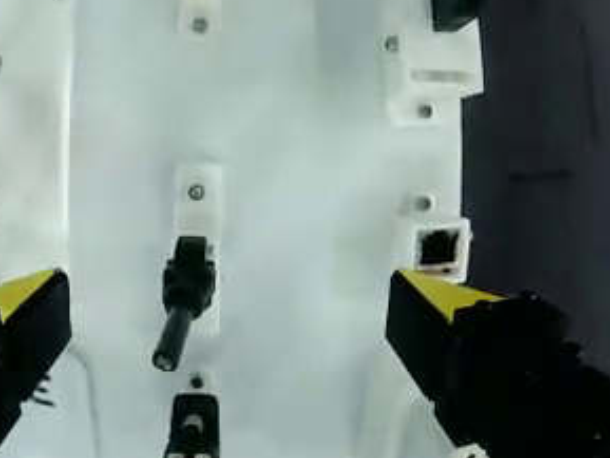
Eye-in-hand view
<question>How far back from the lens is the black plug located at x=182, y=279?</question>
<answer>0.111 m</answer>
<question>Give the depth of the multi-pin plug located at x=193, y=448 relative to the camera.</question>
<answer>0.119 m</answer>
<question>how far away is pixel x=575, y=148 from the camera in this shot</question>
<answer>0.175 m</answer>
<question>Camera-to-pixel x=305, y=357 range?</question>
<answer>0.161 m</answer>
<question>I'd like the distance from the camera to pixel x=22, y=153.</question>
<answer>0.127 m</answer>
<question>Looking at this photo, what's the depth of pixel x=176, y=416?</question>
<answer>0.135 m</answer>
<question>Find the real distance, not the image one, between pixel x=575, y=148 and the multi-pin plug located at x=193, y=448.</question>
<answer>0.189 m</answer>
